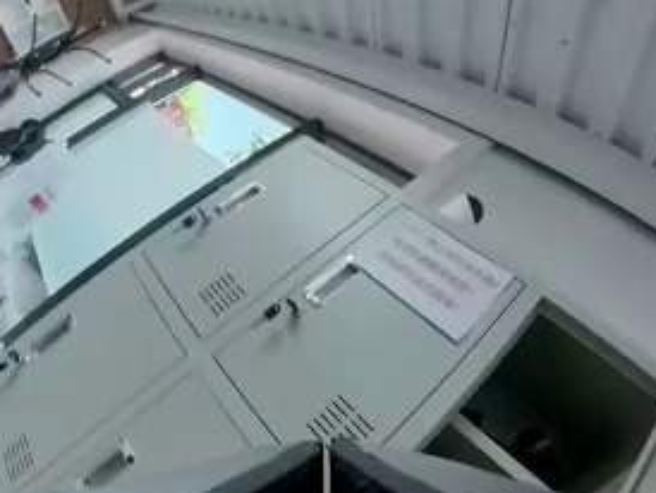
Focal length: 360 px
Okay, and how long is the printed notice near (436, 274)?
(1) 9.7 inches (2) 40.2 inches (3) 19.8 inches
1

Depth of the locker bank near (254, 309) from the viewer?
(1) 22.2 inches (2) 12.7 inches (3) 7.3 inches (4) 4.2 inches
1

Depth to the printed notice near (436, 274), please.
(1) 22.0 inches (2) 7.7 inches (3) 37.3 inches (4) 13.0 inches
1

